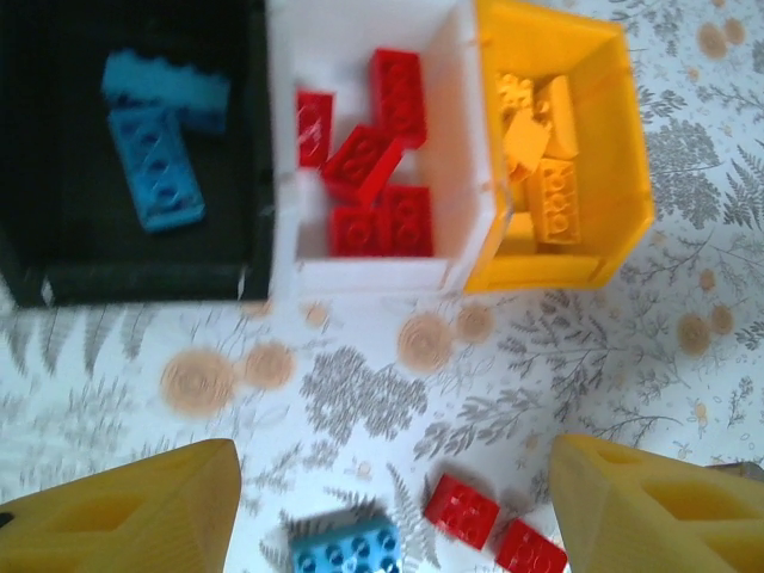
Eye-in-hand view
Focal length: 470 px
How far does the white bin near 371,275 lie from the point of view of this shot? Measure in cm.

about 27.2 cm

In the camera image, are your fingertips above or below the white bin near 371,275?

below

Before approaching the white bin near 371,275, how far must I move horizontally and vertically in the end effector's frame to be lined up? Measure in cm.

1.1 cm left; 4.1 cm down

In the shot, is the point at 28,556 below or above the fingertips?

below

